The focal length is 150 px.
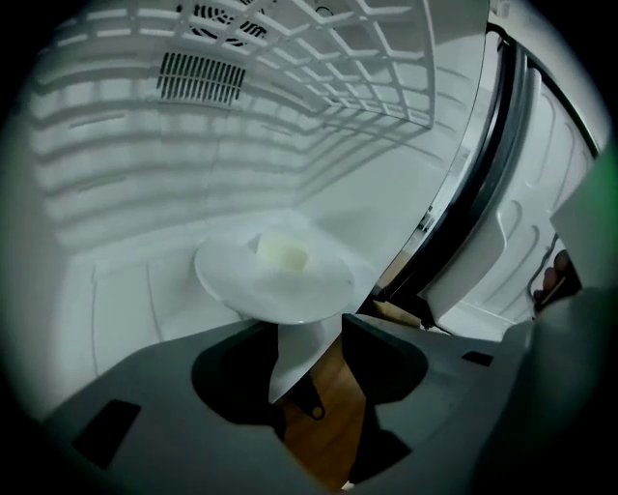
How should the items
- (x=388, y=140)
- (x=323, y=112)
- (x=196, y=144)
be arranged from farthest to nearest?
(x=323, y=112) > (x=388, y=140) > (x=196, y=144)

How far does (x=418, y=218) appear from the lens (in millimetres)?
160

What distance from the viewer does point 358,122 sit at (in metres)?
0.164

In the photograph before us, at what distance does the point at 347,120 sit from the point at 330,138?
3.8cm

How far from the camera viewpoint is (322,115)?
19.0 centimetres

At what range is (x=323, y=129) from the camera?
200mm

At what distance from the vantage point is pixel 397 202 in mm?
171

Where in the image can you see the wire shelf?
(367,59)

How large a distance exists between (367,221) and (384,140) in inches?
4.55

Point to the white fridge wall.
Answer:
(146,194)

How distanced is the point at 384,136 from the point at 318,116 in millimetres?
118

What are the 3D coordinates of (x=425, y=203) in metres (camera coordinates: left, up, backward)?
(-0.145, 0.056, -0.149)

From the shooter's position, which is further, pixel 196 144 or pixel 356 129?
pixel 356 129

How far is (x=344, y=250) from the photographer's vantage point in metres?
0.242

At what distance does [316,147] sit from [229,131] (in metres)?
0.141

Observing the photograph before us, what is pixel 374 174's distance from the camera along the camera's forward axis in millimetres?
178

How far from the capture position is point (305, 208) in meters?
0.275

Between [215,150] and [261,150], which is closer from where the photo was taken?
[215,150]

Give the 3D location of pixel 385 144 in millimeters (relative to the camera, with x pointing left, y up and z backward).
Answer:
(-101, 136, -154)
